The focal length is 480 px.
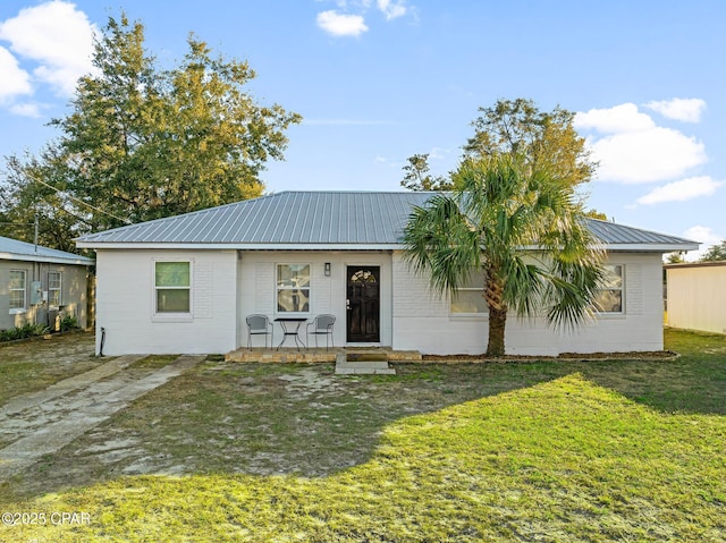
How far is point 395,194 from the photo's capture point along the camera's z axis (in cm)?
1517

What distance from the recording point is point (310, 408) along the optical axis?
669 centimetres

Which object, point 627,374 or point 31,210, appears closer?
point 627,374

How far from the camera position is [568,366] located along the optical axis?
1005 centimetres

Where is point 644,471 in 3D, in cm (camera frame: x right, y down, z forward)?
(261, 185, 440)

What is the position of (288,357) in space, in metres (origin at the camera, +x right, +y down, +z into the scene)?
(-1.65, 1.91, 10.54)

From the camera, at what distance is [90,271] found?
20.4m

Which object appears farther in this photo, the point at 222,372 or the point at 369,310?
the point at 369,310

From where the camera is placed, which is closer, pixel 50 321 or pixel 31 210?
pixel 50 321

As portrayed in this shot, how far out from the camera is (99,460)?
4.68 meters

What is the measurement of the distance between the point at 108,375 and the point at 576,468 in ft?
27.1

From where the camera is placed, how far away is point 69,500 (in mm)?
3787

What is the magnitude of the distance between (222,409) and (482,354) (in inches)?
262

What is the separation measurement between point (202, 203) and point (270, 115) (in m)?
6.21

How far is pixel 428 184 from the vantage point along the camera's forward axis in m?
32.2

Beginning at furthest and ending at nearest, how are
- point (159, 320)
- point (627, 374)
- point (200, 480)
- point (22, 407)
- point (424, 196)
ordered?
point (424, 196)
point (159, 320)
point (627, 374)
point (22, 407)
point (200, 480)

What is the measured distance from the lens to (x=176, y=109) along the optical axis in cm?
2159

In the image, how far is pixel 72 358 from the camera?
36.9 ft

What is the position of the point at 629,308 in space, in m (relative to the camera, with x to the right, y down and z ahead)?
(6.57, 0.92, 11.73)

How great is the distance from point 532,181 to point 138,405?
8255mm

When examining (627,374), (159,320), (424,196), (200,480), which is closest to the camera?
(200,480)

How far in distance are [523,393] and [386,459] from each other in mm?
3697

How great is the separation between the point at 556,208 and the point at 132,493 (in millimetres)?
8602
